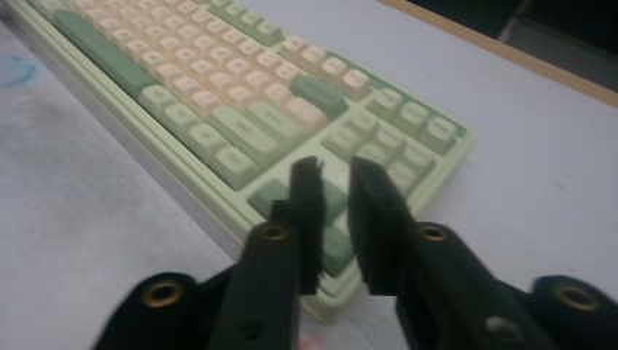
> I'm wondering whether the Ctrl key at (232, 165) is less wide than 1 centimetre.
no
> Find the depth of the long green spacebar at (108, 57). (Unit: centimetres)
I'd estimate 20.5 centimetres.
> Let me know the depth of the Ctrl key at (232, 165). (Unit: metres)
That's 0.160 metres.
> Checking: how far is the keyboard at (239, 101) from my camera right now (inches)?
Somewhere near 7.5 inches.
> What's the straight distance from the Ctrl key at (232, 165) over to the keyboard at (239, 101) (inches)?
2.0 inches or so.
